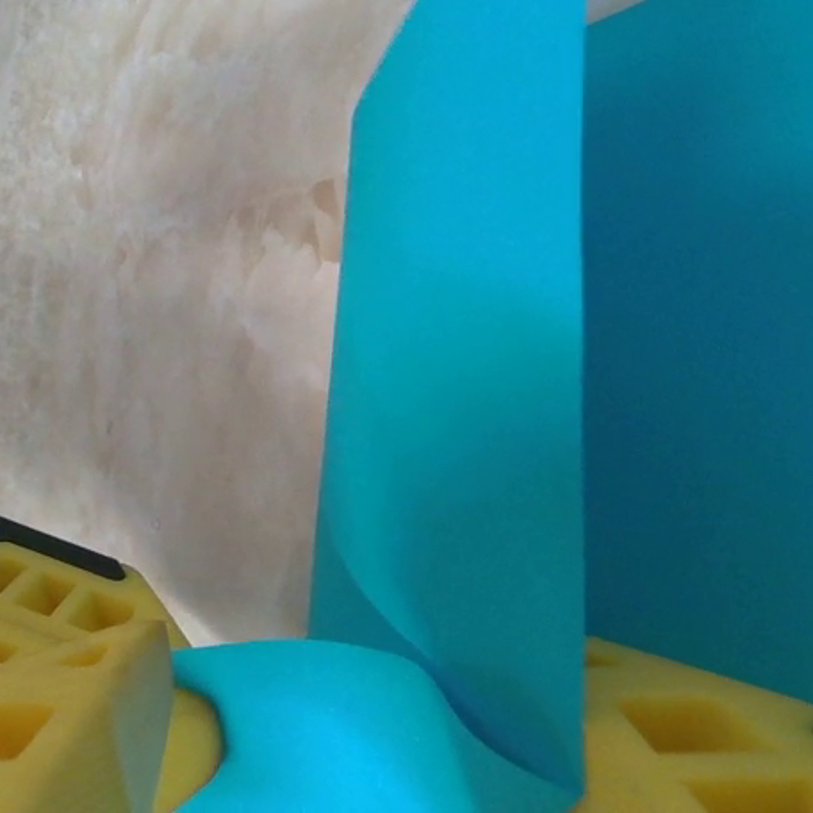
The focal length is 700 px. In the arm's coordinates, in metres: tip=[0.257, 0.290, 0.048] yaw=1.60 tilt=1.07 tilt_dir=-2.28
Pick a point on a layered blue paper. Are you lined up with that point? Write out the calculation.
Layered blue paper: pixel (715, 134)
Going straight down, the gripper lands at: (519, 630)
Offset right in the picture ≈ 0.039 m
Offset up in the picture ≈ 0.071 m
Picture right, in the arm's axes = (cos(yaw), sin(yaw)) = (cos(1.60), sin(1.60)) = (-0.029, 1.000)
Picture up, in the arm's axes = (-sin(yaw), cos(yaw)) = (-1.000, -0.029)
Move = offset right · picture right + offset up · picture up = 0.039 · (-0.029, 1.000) + 0.071 · (-1.000, -0.029) = (-0.072, 0.037) m
New position = tip + move = (0.257, 0.290) + (-0.072, 0.037) = (0.185, 0.327) m
Distance to move = √((-0.072)² + 0.037²) = 0.081 m
Lined up (within 0.02 m)? 0.081 ≥ 0.02, so no
